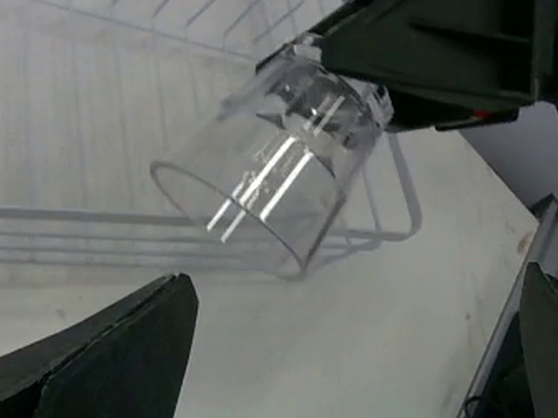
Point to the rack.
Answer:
[10,60]

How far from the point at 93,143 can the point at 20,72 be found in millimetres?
65

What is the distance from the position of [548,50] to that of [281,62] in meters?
0.101

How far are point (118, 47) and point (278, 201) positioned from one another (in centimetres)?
34.7

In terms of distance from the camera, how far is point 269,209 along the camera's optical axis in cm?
20.7

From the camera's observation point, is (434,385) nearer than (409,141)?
Yes

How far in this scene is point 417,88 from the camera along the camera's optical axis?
22.6 centimetres

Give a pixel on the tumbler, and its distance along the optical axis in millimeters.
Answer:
(268, 168), 210 millimeters

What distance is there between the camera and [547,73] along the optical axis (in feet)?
0.770

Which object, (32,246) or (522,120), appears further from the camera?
(522,120)

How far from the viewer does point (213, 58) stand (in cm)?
56.0

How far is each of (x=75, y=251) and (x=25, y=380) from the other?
0.340 m

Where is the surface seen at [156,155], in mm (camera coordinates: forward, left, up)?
(485, 86, 39)

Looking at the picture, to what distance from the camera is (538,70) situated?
0.230 metres

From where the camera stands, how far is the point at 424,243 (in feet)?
1.963

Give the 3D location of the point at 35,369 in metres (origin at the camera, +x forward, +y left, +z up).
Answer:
(0.099, 0.034, -0.023)

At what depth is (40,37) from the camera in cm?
48.1

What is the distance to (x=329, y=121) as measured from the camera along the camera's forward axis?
0.220m

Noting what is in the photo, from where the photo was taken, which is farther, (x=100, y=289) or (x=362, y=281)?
(x=362, y=281)
